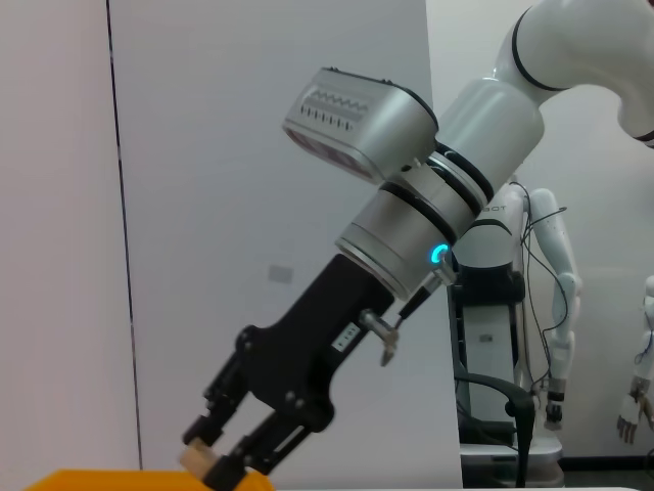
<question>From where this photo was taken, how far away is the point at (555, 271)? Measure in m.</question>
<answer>about 2.21 m</answer>
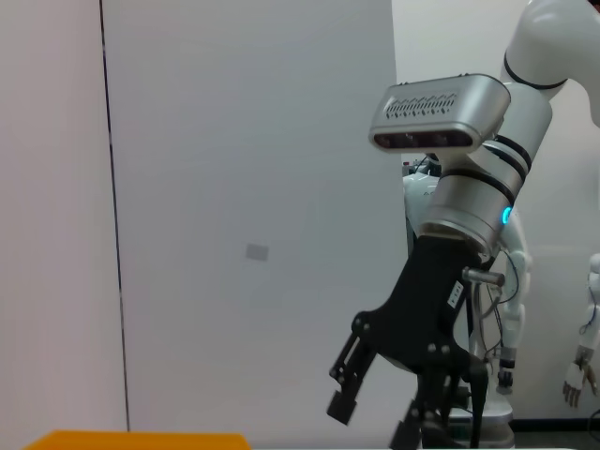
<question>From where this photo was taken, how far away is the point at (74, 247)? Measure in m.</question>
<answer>about 0.69 m</answer>
